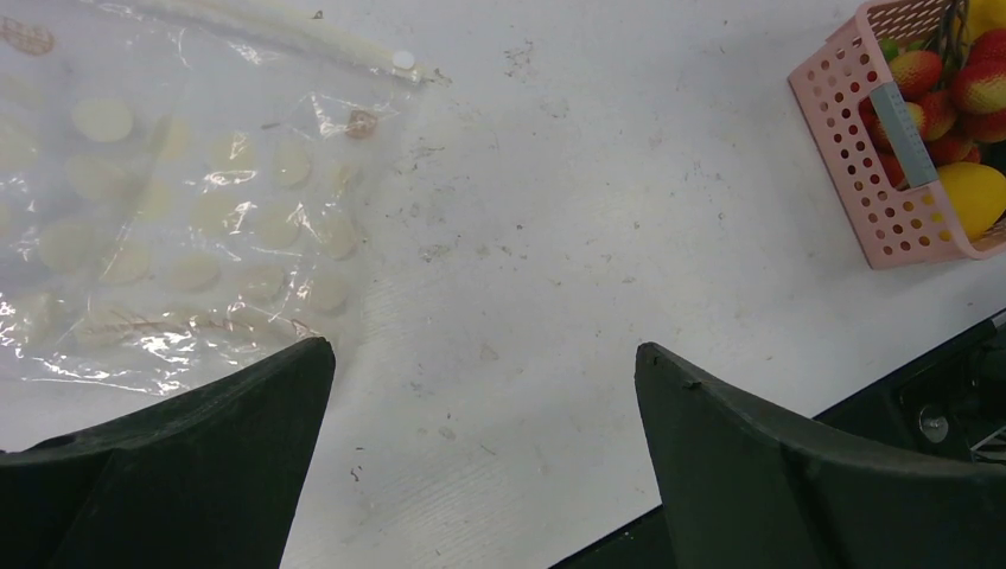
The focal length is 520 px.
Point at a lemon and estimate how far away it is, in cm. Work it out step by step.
Position in the image: (973, 183)
Opposite edges: (965, 162), (994, 223)
Apparent span = sqrt((994 - 965)**2 + (223 - 162)**2) = 68 px
Physical span ~ 5.3 cm
Depth = focal length * physical span / apparent span = 520 * 5.3 / 68 = 40.5 cm
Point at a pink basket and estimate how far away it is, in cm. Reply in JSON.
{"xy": [906, 224], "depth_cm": 39.6}
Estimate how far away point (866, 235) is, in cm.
43.4
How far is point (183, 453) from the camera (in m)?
0.08
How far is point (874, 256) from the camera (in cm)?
43.4
